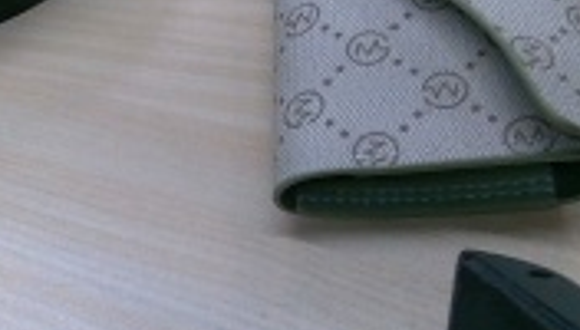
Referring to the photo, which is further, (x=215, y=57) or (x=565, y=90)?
(x=215, y=57)

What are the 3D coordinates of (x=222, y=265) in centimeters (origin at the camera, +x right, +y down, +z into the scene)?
(-1.5, 2.2, 15.3)

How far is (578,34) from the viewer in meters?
0.153

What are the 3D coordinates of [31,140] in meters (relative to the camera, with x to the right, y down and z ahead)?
(-0.065, -0.007, 0.175)

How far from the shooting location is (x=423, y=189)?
152 millimetres

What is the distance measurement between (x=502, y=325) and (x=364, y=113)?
0.220ft

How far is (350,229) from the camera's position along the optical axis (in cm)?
15.8

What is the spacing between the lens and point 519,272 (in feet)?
0.306

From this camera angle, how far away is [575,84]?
0.471ft

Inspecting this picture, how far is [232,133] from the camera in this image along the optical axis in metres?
0.173

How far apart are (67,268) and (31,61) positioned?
6.7 cm

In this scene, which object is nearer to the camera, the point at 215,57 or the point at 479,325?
the point at 479,325

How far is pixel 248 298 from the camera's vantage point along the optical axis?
5.86 inches

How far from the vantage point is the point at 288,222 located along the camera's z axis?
0.159 metres

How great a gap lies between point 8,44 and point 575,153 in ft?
0.467

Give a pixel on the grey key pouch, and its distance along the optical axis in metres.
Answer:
(423,34), 0.158 metres

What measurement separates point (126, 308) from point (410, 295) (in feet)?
0.190

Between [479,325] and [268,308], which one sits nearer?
[479,325]
